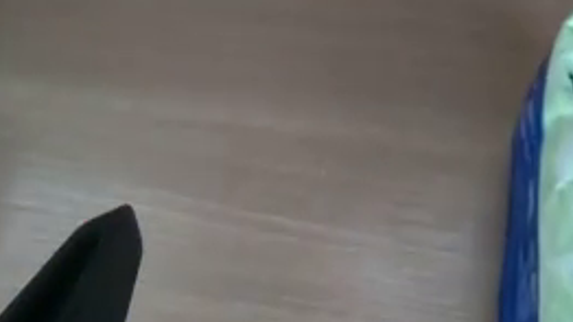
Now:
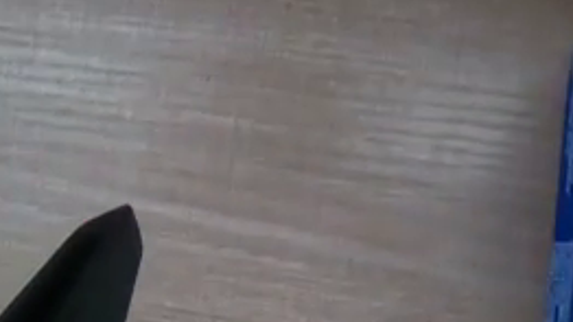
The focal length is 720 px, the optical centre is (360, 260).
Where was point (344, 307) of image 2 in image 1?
[382, 272]
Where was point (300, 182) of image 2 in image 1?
[357, 199]
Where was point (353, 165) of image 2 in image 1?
[389, 190]
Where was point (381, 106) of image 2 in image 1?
[406, 158]
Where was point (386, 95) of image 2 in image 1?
[409, 152]
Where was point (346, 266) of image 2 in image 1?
[384, 248]
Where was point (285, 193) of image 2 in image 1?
[348, 205]
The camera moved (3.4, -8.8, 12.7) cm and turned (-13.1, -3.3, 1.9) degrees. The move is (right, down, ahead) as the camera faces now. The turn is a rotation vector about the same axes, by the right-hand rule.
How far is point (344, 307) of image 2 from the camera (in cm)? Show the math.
Match in image 1: (382, 272)
Lens distortion: small
With the camera's turn undone = (382, 272) rotated by (13.1, 3.3, -1.9) degrees = (422, 103)
Shift in y = 103 - 307 = -204 px
Pixels from centre = 103 - 260 = -157 px
Depth = (focal length * move down - pixels from centre * move ahead) / shift = (720 * (-8.8) - (-157) * 12.7) / (-204) = (-6336 - (-1993.9)) / (-204) = -4342.1 / (-204) = 21.3 cm
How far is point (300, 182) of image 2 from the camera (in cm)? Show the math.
Match in image 1: (357, 199)
Lens distortion: small
With the camera's turn undone = (357, 199) rotated by (13.1, 3.3, -1.9) degrees = (395, 26)
Shift in y = 26 - 182 = -156 px
Pixels from centre = 26 - 260 = -234 px
Depth = (focal length * move down - pixels from centre * move ahead) / shift = (720 * (-8.8) - (-234) * 12.7) / (-156) = (-6336 - (-2971.8)) / (-156) = -3364.2 / (-156) = 21.6 cm
